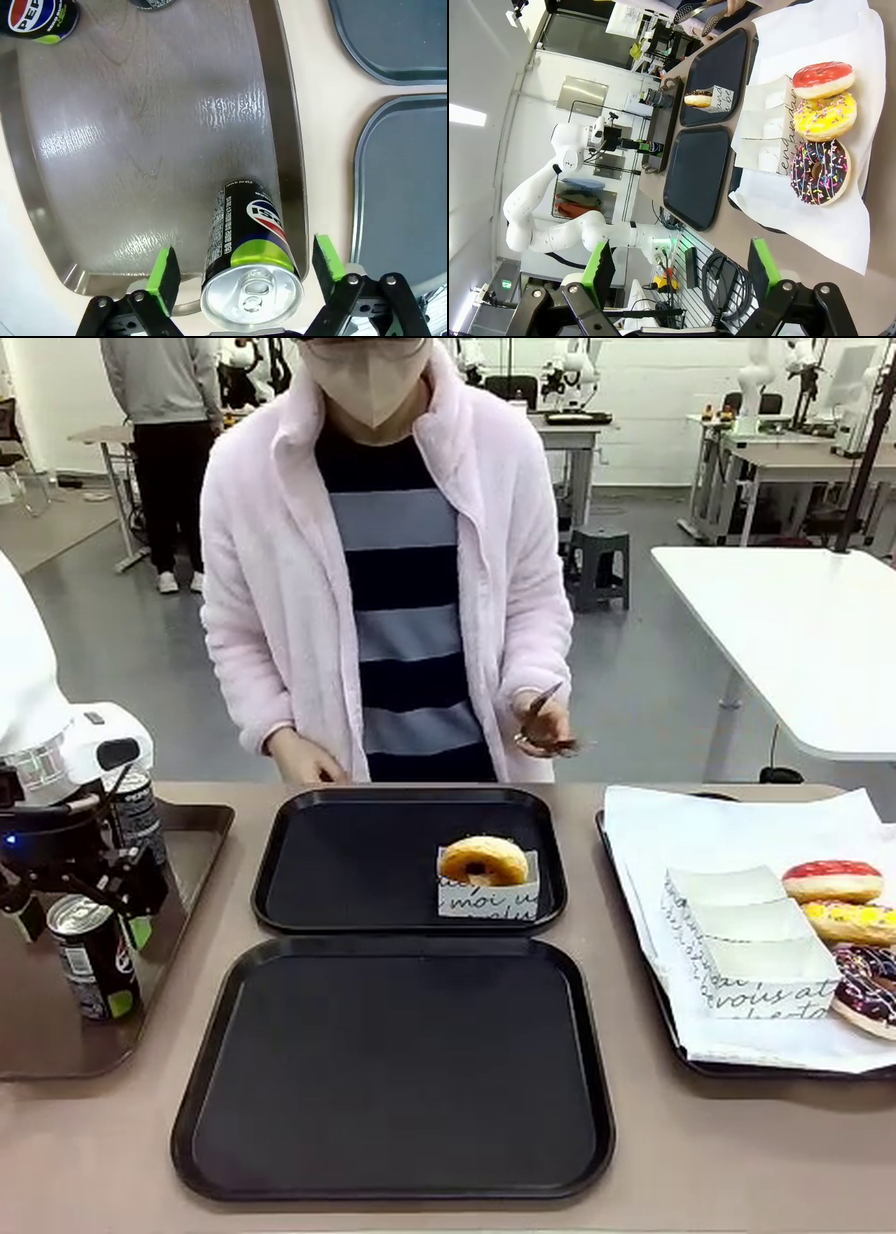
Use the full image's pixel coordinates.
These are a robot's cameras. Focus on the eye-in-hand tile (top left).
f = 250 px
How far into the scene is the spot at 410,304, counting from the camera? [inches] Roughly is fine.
3 in from the camera.
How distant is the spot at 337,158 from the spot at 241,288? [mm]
153 mm
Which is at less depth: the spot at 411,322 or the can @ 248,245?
The spot at 411,322.
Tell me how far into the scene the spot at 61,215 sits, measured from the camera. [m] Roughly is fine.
Looks like 0.25 m.
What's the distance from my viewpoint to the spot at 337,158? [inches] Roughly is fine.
8 in or so.
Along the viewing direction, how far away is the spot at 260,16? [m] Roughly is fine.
The camera is 0.17 m from the spot at 260,16.
